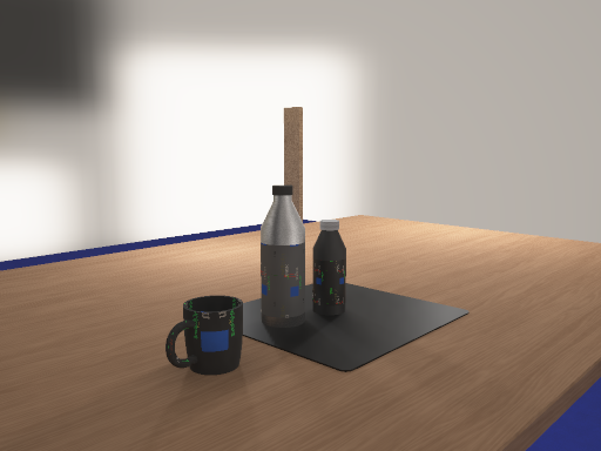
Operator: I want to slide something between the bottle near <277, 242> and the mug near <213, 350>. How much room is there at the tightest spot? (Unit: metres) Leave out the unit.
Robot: 0.109
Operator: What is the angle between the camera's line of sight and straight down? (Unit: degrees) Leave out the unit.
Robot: 81
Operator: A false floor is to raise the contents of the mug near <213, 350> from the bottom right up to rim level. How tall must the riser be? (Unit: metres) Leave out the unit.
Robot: 0.073
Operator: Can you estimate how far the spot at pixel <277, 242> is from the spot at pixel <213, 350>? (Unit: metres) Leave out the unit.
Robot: 0.199
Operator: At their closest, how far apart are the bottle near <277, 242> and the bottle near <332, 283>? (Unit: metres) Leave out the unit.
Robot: 0.028
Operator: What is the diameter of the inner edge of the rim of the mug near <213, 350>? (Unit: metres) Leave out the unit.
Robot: 0.065
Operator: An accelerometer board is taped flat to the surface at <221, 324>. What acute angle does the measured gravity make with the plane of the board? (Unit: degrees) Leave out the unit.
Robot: 1
